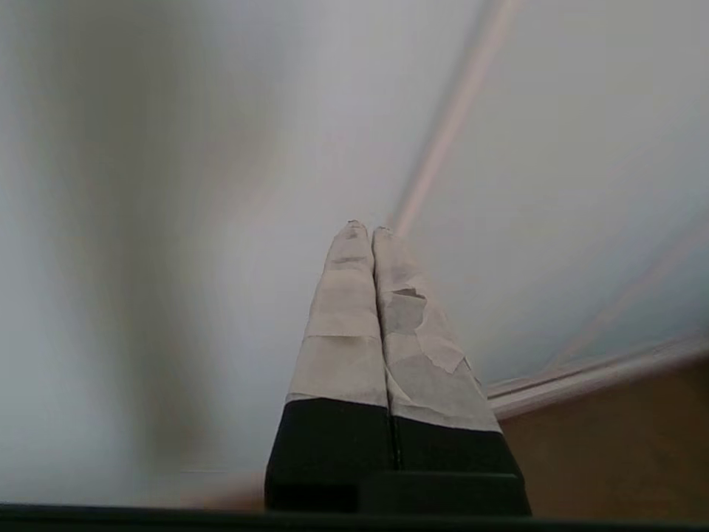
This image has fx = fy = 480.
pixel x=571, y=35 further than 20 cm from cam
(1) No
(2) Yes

(2)

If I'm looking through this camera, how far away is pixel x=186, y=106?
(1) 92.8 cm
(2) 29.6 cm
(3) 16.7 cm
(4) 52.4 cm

(2)

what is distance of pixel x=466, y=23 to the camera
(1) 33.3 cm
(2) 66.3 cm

(1)

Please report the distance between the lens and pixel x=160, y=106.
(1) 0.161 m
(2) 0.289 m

(2)

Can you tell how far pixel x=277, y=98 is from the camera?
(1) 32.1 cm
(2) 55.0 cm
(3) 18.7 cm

(1)

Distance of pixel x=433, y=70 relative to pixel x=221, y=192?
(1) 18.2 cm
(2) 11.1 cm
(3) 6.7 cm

(1)

